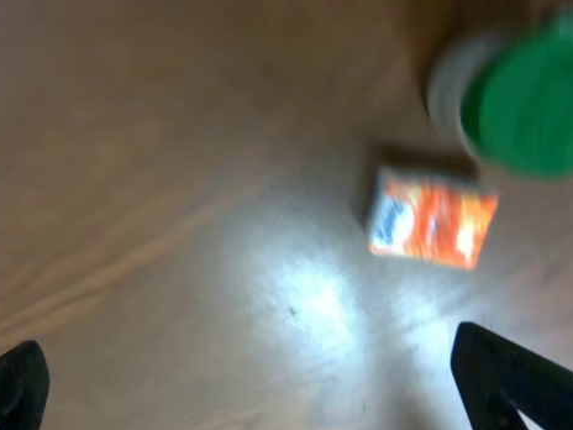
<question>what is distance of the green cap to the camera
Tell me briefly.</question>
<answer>Its depth is about 7.1 inches.</answer>
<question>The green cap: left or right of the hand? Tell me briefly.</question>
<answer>Going by the photo, right.</answer>
